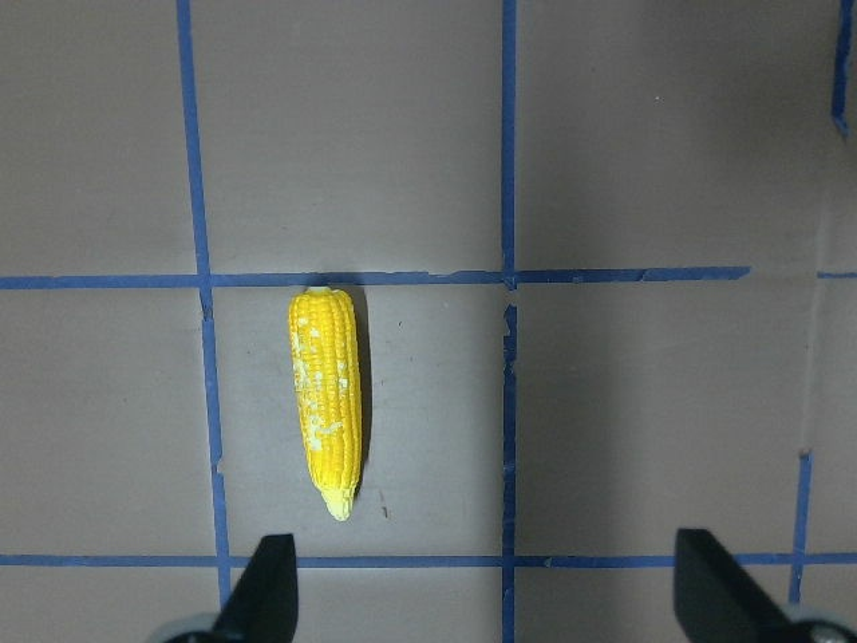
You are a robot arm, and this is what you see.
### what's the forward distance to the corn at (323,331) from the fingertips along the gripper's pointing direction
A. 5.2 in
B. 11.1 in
B

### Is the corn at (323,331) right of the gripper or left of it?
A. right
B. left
B

